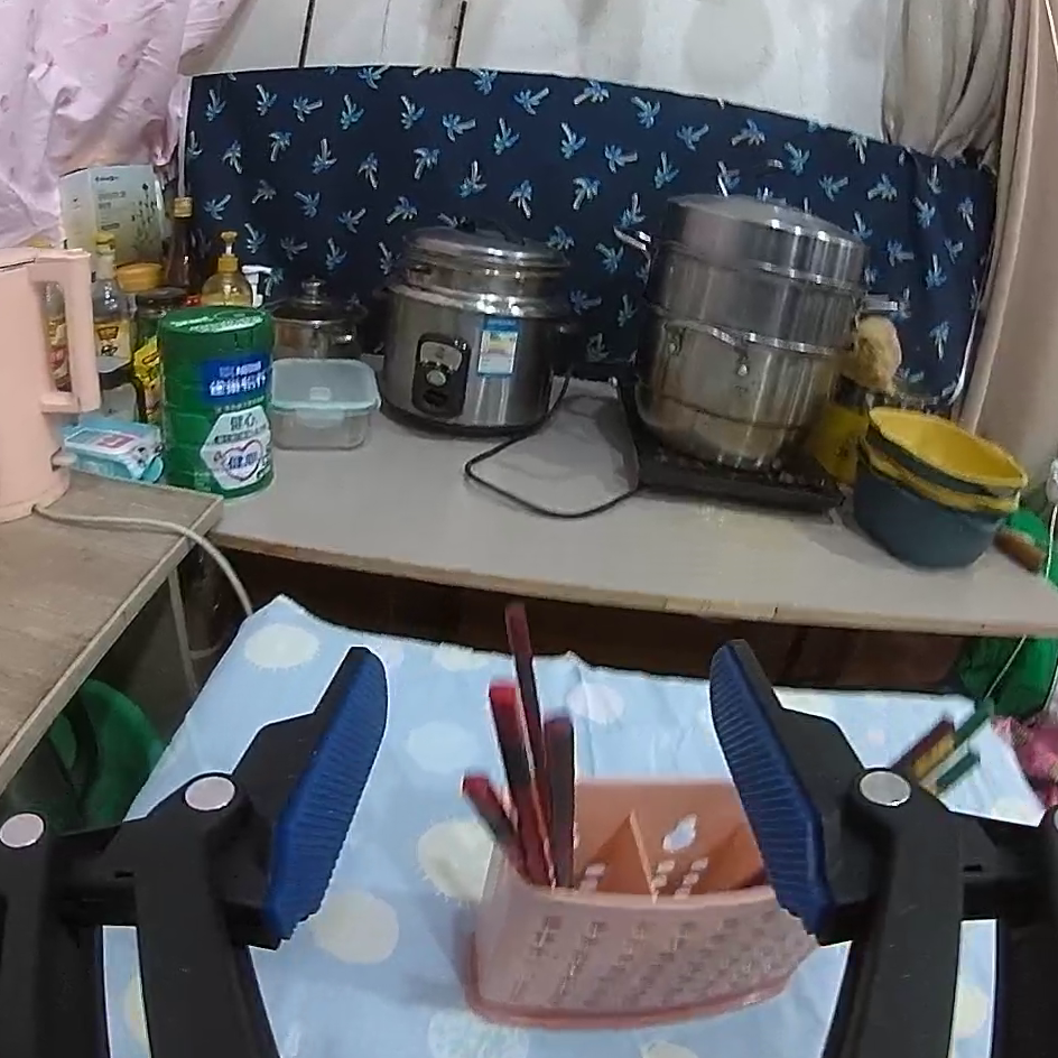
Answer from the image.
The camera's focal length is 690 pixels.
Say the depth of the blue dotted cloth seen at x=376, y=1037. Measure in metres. 0.248 m
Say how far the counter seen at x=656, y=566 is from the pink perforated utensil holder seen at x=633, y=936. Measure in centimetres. 47.7 cm
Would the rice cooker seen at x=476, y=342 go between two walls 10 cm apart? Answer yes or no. no
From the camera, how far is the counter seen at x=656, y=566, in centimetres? 69.4 cm
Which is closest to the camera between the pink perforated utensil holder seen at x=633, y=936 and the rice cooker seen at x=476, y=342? the pink perforated utensil holder
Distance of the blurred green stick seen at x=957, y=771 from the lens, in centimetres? 21.4 cm
